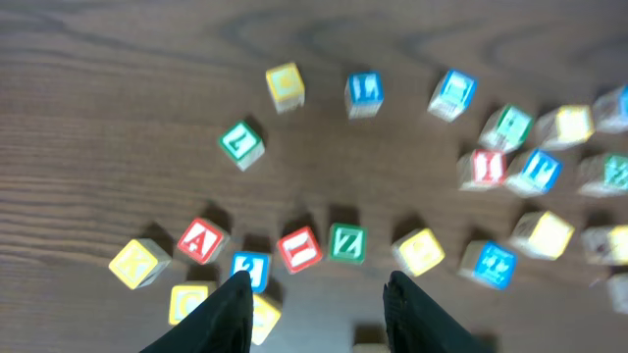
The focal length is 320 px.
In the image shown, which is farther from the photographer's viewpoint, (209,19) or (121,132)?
(209,19)

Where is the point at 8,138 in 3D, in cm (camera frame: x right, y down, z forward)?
(-30.3, -3.8, 31.0)

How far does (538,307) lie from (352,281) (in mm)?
180

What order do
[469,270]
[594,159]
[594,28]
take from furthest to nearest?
1. [594,28]
2. [594,159]
3. [469,270]

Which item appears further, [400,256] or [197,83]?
[197,83]

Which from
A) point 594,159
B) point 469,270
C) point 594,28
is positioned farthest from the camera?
point 594,28

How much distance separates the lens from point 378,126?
1.082 ft

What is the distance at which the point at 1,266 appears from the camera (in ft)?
0.942

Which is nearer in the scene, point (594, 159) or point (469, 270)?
point (469, 270)

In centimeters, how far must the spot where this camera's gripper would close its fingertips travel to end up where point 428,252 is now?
21.1

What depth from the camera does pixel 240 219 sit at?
30.5cm

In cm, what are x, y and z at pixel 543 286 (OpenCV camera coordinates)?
(22.0, 10.7, 30.6)

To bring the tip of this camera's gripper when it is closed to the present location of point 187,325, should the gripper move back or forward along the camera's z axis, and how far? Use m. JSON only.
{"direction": "back", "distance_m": 0.030}

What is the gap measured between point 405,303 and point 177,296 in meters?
0.241

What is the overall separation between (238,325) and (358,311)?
9.23 inches

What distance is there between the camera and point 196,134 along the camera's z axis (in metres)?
0.319

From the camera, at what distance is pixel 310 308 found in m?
0.293

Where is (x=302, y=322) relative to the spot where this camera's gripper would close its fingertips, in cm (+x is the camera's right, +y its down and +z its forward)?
(-1.2, 9.9, 19.5)

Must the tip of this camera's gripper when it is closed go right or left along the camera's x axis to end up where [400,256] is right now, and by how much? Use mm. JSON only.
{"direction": "right", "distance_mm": 77}

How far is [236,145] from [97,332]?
20.8 centimetres

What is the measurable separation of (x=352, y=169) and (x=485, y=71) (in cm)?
18.7

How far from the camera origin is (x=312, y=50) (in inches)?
13.52

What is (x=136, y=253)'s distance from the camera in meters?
0.266

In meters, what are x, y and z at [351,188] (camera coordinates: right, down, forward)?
(0.035, 0.012, 0.316)

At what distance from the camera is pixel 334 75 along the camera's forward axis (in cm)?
33.9

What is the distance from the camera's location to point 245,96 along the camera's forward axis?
330 mm

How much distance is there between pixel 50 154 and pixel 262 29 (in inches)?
9.74
